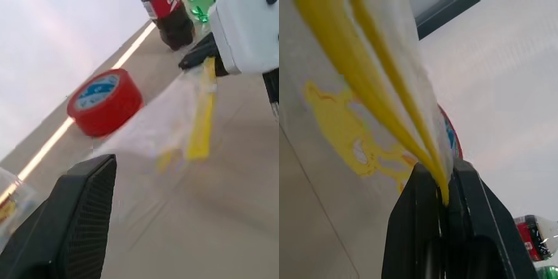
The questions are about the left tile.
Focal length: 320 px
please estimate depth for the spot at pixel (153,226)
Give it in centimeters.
I'd estimate 32.4 centimeters.
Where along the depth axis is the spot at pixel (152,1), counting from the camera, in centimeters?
Depth: 53.1 centimeters.
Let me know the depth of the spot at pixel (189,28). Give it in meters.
Roughly 0.575 meters.
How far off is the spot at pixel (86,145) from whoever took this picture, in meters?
I'd say 0.526 meters.
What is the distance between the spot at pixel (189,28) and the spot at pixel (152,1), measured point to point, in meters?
They're about 0.087 meters apart.
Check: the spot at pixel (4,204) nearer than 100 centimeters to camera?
Yes.
